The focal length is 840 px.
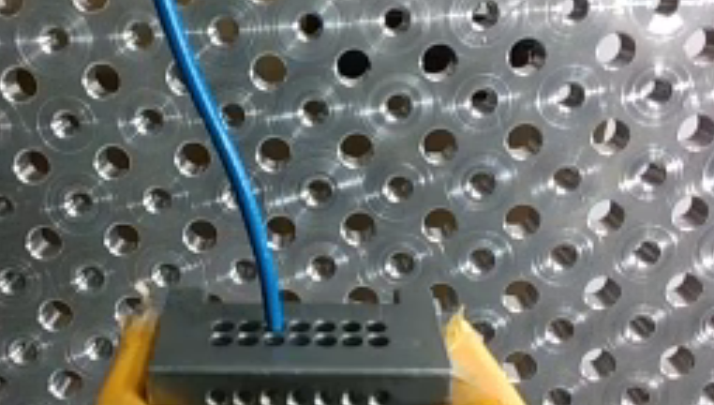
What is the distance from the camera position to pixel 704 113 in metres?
0.208

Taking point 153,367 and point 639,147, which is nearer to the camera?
point 153,367

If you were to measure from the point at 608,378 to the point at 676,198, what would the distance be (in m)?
0.050

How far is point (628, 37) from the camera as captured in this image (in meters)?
0.202

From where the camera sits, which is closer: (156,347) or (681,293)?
(156,347)

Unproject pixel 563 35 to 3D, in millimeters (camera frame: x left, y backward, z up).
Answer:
(-47, -201, 38)

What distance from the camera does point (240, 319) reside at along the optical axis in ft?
0.404

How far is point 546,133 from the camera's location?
20.8cm

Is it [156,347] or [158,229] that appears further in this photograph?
[158,229]

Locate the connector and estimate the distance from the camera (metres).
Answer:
(299, 352), 0.115 metres

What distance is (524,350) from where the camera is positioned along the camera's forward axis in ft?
0.732

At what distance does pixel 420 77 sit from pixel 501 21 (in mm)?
22

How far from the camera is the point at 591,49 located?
7.98 inches

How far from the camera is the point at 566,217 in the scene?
0.702 ft

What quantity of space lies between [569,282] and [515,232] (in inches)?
0.75

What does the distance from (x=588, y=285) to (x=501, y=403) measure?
113 mm

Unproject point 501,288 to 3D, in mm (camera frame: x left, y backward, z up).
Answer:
(-37, -218, -22)

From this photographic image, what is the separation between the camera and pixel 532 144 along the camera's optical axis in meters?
0.212
